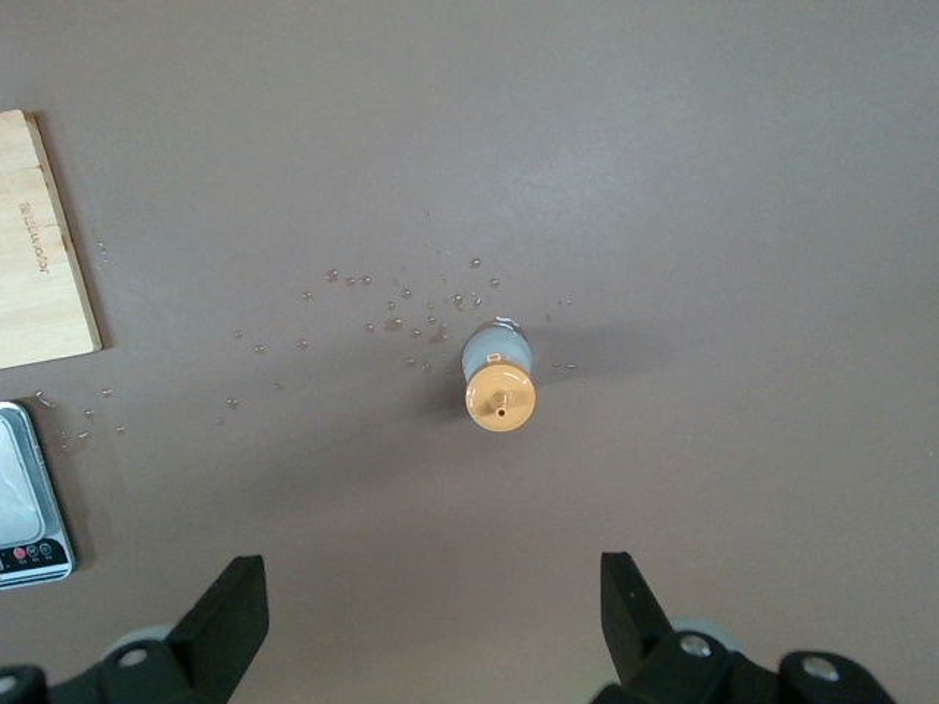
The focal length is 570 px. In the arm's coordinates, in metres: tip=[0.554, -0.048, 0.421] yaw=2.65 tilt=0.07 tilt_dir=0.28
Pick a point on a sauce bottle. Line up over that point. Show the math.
Sauce bottle: at (498, 385)
Spot straight below the gripper: (474, 371)
Offset right in the image: about 0.019 m
Offset up in the image: about -0.008 m
Image right, in the arm's axes = (cos(yaw), sin(yaw)) = (cos(2.65), sin(2.65)) = (-0.882, 0.472)
Image up, in the arm's axes = (-sin(yaw), cos(yaw)) = (-0.472, -0.882)
Move = offset right * image right + offset up * image up = 0.019 * (-0.882, 0.472) + (-0.008) * (-0.472, -0.882) = (-0.013, 0.016) m
Target = tip + move = (0.554, -0.048) + (-0.013, 0.016) = (0.541, -0.032) m
Length of the move = sqrt((-0.013)^2 + 0.016^2) = 0.021 m
Lined up before moving (within 0.02 m)? 0.021 >= 0.02, so no
